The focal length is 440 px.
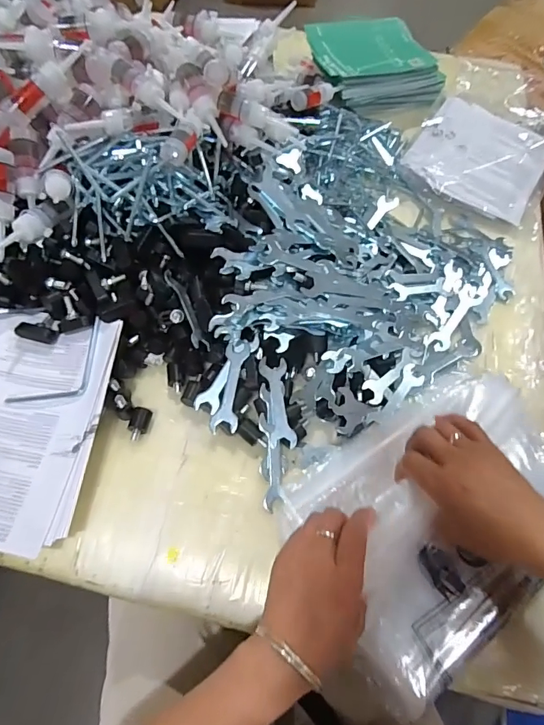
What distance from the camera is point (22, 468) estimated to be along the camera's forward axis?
0.428 meters

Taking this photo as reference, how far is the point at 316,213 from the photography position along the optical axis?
51.7 centimetres

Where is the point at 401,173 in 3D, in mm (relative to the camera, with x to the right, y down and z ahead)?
(189, -276, 624)

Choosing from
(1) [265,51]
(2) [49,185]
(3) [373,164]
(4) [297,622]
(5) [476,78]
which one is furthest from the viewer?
(5) [476,78]

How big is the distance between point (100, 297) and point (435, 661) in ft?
1.496

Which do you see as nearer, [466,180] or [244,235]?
[244,235]

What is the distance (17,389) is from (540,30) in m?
1.983

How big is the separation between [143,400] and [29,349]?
0.454 ft

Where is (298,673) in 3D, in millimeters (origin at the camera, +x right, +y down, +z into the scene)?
(19, 221, 320)

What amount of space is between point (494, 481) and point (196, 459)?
273 mm

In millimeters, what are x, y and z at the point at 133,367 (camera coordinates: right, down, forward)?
(-149, 5, 482)

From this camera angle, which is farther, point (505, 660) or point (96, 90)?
point (96, 90)

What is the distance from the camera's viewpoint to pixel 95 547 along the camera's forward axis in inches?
16.48

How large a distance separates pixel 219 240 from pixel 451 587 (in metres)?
0.404

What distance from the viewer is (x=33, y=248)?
1.557 feet

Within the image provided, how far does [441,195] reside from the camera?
60.8cm

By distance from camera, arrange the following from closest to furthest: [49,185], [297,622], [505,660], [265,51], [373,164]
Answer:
1. [297,622]
2. [505,660]
3. [49,185]
4. [265,51]
5. [373,164]

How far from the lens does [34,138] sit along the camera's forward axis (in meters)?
0.482

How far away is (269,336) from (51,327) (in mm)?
246

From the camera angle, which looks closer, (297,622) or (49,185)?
(297,622)

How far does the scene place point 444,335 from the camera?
1.699 ft

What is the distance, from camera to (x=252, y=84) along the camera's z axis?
51.8cm

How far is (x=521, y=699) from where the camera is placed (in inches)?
14.65
